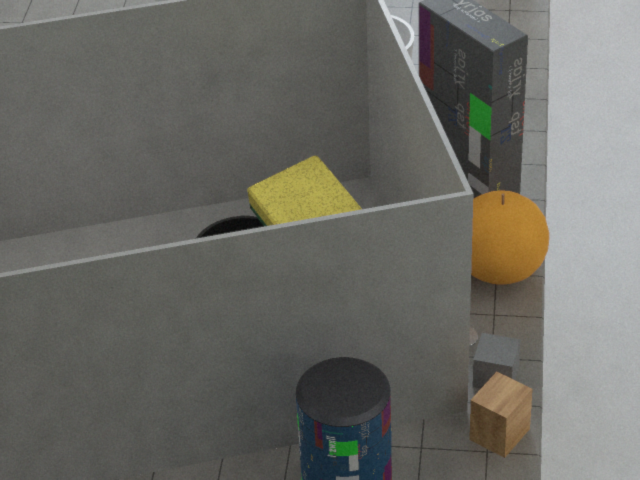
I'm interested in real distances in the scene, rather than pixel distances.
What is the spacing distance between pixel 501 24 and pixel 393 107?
0.113 m

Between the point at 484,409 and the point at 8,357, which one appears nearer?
the point at 8,357

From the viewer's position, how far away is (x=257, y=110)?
1455mm

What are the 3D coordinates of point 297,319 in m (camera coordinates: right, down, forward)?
(-0.016, 0.057, 1.211)

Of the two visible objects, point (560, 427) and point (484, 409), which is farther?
point (560, 427)

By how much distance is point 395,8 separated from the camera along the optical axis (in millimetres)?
1741

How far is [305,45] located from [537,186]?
25.6 cm

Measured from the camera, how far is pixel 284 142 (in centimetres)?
148.4

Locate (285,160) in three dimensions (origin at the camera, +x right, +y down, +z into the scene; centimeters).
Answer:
(-3.1, -7.0, 149.8)

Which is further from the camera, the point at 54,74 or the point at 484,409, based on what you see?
the point at 54,74

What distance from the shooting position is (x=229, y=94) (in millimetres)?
1438

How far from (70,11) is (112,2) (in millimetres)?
45

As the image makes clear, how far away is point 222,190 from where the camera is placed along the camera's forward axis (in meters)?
1.504

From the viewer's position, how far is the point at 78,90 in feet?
4.597

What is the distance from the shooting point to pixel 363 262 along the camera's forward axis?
1190 millimetres

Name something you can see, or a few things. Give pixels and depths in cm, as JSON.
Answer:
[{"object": "box", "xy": [476, 88], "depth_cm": 139.8}]

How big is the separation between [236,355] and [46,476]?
6.88 inches

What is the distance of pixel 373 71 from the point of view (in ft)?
4.691
